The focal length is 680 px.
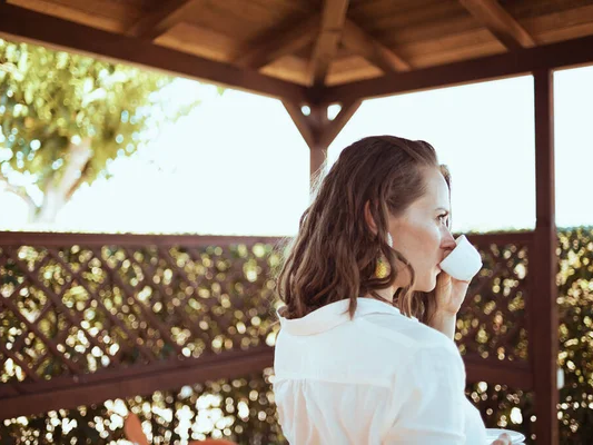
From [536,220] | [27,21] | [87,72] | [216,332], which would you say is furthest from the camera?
[87,72]

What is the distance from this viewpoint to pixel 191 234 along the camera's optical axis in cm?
427

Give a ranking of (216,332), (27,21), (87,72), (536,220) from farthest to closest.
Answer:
1. (87,72)
2. (216,332)
3. (536,220)
4. (27,21)

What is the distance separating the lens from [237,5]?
3799 millimetres

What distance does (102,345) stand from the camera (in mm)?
3712

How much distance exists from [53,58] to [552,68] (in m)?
6.67

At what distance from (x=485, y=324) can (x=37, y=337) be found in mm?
2690

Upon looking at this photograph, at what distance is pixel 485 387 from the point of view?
448 centimetres

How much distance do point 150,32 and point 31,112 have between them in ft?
20.4

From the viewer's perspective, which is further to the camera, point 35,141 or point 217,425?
point 35,141

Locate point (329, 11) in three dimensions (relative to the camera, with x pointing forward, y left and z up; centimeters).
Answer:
(365, -18, 113)

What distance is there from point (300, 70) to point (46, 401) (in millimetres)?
2620

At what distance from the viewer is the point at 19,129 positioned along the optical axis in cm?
945

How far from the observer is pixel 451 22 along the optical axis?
3821 mm

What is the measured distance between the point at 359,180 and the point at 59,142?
9.66m

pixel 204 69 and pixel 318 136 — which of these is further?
pixel 318 136

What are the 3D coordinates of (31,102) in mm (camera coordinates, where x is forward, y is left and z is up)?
(9074, 3542, 1600)

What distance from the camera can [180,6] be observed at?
351cm

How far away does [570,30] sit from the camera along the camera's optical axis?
354 cm

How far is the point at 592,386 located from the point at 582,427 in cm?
26

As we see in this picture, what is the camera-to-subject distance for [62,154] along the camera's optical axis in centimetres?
1003

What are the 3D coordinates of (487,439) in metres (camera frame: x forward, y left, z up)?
(0.91, -0.25, -0.29)

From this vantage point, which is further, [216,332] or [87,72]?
[87,72]
